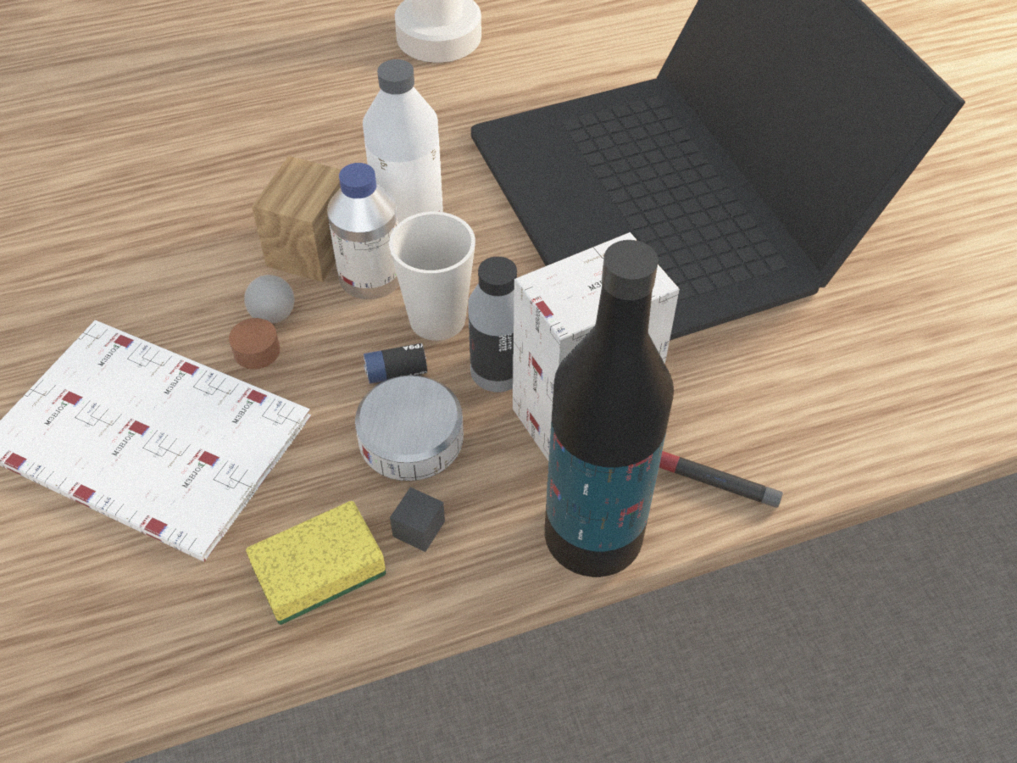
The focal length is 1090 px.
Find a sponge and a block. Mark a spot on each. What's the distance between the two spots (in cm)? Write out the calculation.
Sponge: pixel (316, 562), depth: about 78.6 cm
Block: pixel (297, 219), depth: about 93.5 cm
Difference across the image: about 27.4 cm
Depth difference = 93.5 - 78.6 = 14.9 cm
Distance = sqrt(difference across the image^2 + depth difference^2) = sqrt(27.4^2 + 14.9^2) = 31.2 cm
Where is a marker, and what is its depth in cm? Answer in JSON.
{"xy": [720, 479], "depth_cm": 85.1}
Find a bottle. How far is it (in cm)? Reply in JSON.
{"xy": [492, 325], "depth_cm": 84.9}
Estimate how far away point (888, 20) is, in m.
1.243
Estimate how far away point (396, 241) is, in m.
0.899
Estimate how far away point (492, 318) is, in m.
0.846
